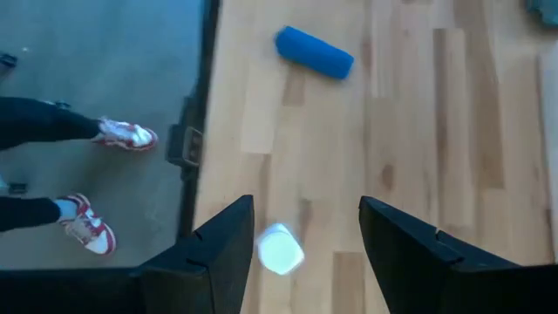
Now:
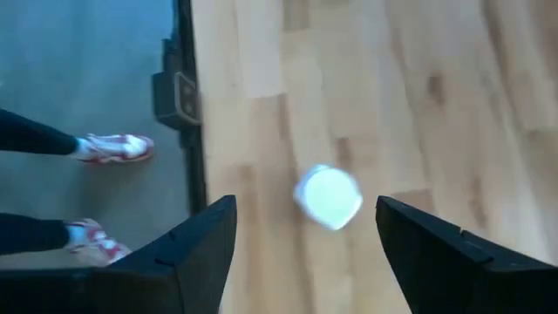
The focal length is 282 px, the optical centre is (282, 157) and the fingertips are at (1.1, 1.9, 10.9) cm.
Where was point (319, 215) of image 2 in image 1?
[268, 264]
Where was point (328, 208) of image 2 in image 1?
[276, 260]
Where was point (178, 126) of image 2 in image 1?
[181, 164]
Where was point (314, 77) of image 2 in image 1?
[296, 146]
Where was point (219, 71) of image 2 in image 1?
[223, 124]
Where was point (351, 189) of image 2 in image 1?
[296, 250]
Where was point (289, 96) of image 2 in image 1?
[273, 157]
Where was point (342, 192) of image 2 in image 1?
[288, 250]
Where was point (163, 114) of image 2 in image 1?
[172, 157]
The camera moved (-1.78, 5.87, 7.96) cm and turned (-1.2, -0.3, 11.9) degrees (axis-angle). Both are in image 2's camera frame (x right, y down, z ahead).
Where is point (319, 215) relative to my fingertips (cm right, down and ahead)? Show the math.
In image 1: (268, 264)
Lens distortion: small
Without the rotation = (268, 264) rotated by (1.2, 0.3, -11.9) degrees = (291, 258)
Shift in y = 258 − 215 = 43 px
Pixels from centre = 258 − 157 = 101 px
Depth = (focal length × move down − pixels from centre × move ahead) / shift = (282 × 5.87 − 101 × 7.96) / 43 = (1655.34 − 803.96) / 43 = 851.38 / 43 = 19.8 cm
Right of the camera = (x − centre x) × depth / focal length = (319 − 282) × 19.8 / 282 = 2.6 cm
Down from the camera = (y − centre y) × depth / focal length = (215 − 157) × 19.8 / 282 = 4.1 cm
Offset = (right, down, depth) − fingertips = (2.6, 4.1, 19.8) − (1.1, 1.9, 10.9) = (1.5, 2.2, 8.9) cm
Between the fingers? no
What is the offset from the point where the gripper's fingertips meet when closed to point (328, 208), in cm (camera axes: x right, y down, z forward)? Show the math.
In image 1: (276, 260)
Lens distortion: small
Without the rotation = (276, 260) rotated by (1.2, 0.3, -11.9) degrees = (298, 252)
Shift in y = 252 − 208 = 44 px
Pixels from centre = 252 − 157 = 95 px
Depth = (focal length × move down − pixels from centre × move ahead) / shift = (282 × 5.87 − 95 × 7.96) / 44 = (1655.34 − 756.2) / 44 = 899.14 / 44 = 20.4 cm
Right of the camera = (x − centre x) × depth / focal length = (328 − 282) × 20.4 / 282 = 3.3 cm
Down from the camera = (y − centre y) × depth / focal length = (208 − 157) × 20.4 / 282 = 3.7 cm
Offset = (right, down, depth) − fingertips = (3.3, 3.7, 20.4) − (1.1, 1.9, 10.9) = (2.2, 1.8, 9.5) cm
Between the fingers? no
